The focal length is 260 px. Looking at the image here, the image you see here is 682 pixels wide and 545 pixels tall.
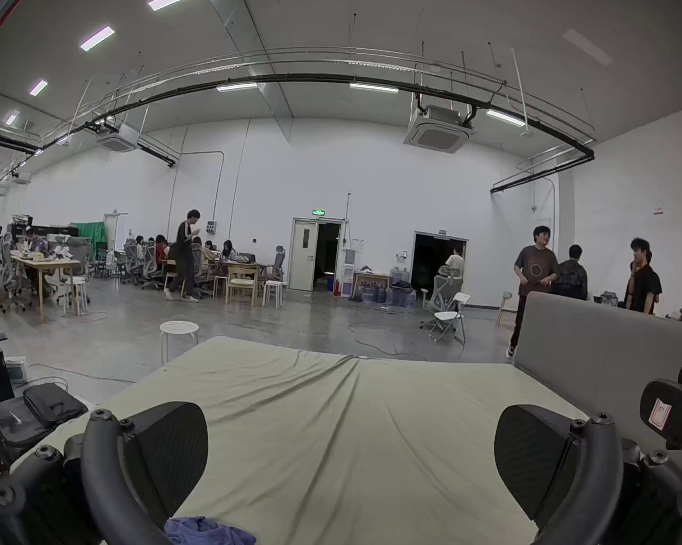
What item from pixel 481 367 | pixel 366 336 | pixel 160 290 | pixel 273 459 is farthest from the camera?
pixel 160 290

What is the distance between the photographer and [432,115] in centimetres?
333.1

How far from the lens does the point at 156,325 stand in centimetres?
284.7

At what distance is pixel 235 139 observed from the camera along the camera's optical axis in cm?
716.9

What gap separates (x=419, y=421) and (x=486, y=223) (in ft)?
25.491

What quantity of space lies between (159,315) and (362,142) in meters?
6.789

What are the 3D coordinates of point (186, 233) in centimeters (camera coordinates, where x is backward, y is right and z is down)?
(-469.5, -320.8, -82.3)

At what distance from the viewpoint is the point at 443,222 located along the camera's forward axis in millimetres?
7099

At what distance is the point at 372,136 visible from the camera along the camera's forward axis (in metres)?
7.024

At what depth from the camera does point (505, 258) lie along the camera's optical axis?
704.0 cm

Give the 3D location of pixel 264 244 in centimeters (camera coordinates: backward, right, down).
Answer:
(-731.6, -225.2, -83.7)

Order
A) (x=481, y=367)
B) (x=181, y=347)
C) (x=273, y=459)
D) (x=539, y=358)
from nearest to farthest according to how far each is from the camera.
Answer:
(x=273, y=459) → (x=539, y=358) → (x=481, y=367) → (x=181, y=347)

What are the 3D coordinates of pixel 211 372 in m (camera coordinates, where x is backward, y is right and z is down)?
(-1.031, -0.596, 0.452)

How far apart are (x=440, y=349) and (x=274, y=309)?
3003mm

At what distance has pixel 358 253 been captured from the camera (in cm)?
724.2

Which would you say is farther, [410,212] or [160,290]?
[410,212]

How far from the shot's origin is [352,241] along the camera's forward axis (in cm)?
723.1

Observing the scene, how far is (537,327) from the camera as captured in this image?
4.036ft

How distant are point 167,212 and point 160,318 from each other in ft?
19.461

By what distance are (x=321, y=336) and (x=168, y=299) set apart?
3226 mm

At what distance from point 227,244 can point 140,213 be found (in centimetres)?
455.7

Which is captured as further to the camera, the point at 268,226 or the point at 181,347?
the point at 268,226

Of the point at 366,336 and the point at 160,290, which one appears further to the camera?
the point at 160,290
